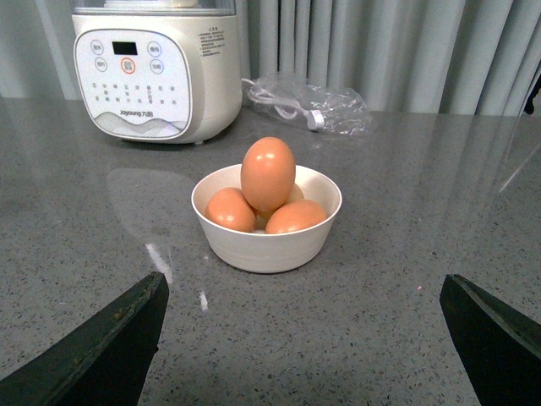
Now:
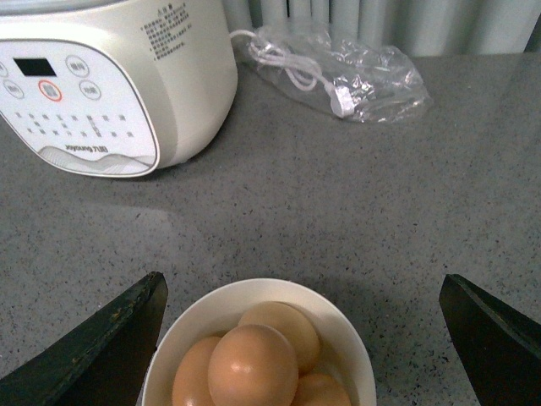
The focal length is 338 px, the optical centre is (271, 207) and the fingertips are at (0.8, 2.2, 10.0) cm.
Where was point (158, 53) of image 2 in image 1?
[204, 52]
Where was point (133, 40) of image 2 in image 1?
[193, 39]
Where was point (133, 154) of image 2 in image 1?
[170, 119]
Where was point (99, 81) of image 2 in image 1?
[165, 60]
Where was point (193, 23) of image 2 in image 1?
[226, 44]
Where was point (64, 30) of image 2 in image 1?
[154, 25]
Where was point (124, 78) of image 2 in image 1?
[183, 59]
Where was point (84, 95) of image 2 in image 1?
[151, 69]
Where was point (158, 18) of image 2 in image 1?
[208, 32]
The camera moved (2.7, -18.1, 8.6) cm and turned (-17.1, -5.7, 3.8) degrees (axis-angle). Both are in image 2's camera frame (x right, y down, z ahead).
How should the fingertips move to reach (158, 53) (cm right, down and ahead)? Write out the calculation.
In image 1: (204, 52)
Lens distortion: small
Without the rotation = (204, 52) rotated by (17.1, 5.7, -3.8) degrees = (212, -85)
Shift in y = -85 − 53 = -138 px
Pixels from centre = -85 − 207 = -292 px
Depth = (focal length × move down − pixels from centre × move ahead) ÷ shift = (338 × (-18.1) − (-292) × 8.6) ÷ (-138) = (-6117.8 − (-2511.2)) ÷ (-138) = -3606.6 ÷ (-138) = 26.1 cm
Right of the camera ≈ -8.9 cm
Down from the camera ≈ -12.0 cm
Offset = (right, down, depth) − fingertips = (-8.9, -12.0, 26.1) − (0.8, 2.2, 10.0) = (-9.7, -14.2, 16.1) cm
Between the fingers? no
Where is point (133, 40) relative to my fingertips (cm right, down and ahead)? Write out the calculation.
In image 1: (193, 39)
Lens distortion: small
Without the rotation = (193, 39) rotated by (17.1, 5.7, -3.8) degrees = (197, -101)
Shift in y = -101 − 40 = -141 px
Pixels from centre = -101 − 207 = -308 px
Depth = (focal length × move down − pixels from centre × move ahead) ÷ shift = (338 × (-18.1) − (-308) × 8.6) ÷ (-141) = (-6117.8 − (-2648.8)) ÷ (-141) = -3469 ÷ (-141) = 24.6 cm
Right of the camera ≈ -10.1 cm
Down from the camera ≈ -12.3 cm
Offset = (right, down, depth) − fingertips = (-10.1, -12.3, 24.6) − (0.8, 2.2, 10.0) = (-10.9, -14.5, 14.6) cm
Between the fingers? no
